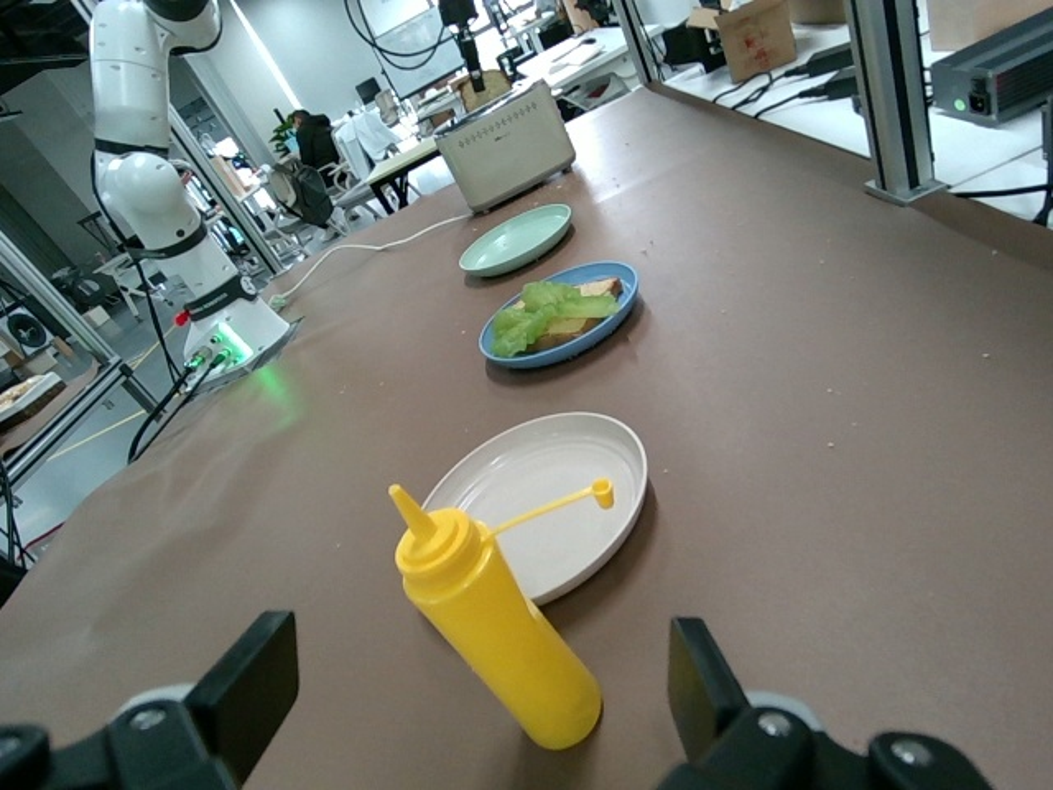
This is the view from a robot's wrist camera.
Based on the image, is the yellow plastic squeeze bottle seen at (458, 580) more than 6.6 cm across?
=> no
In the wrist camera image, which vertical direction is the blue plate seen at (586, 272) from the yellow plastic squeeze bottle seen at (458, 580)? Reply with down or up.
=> up
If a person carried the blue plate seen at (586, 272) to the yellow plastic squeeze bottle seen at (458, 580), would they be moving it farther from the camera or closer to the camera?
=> closer
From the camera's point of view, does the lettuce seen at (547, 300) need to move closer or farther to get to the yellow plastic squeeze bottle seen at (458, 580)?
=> closer
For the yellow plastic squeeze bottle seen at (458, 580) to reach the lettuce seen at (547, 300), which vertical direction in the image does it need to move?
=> up
